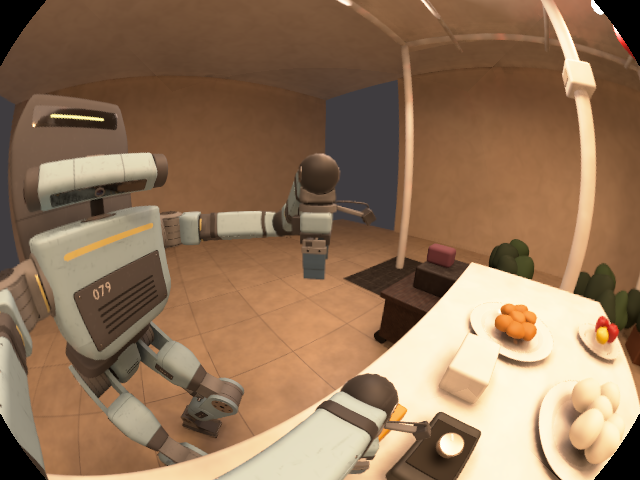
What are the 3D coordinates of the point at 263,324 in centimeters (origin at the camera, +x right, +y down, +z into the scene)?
(-51.6, 77.2, 185.9)

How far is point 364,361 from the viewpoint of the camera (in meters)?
1.44

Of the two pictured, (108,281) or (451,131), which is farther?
(451,131)

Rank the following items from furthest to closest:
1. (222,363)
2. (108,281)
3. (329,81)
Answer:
(329,81) > (222,363) > (108,281)

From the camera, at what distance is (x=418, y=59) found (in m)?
3.28

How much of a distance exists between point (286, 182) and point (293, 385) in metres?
6.00

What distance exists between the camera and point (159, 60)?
8.689 ft

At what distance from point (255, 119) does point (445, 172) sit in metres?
5.10

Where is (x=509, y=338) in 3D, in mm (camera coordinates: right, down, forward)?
(689, 358, 528)

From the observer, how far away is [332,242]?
4466 mm

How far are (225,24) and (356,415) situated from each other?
4664mm

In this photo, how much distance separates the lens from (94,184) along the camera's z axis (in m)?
0.26

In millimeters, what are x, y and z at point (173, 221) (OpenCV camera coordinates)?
(-464, -59, 586)

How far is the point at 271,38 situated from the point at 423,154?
4.17 meters

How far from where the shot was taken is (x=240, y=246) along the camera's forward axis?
4.07 m

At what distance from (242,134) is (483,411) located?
641.8cm

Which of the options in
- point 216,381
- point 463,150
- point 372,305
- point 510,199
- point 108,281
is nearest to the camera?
point 108,281

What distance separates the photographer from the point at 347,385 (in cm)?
22.4

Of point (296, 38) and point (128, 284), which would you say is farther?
point (296, 38)

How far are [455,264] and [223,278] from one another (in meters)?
2.68

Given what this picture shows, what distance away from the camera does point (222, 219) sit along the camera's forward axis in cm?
66.3

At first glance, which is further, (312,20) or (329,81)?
(329,81)

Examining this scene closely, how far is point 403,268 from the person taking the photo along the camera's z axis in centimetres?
315.4
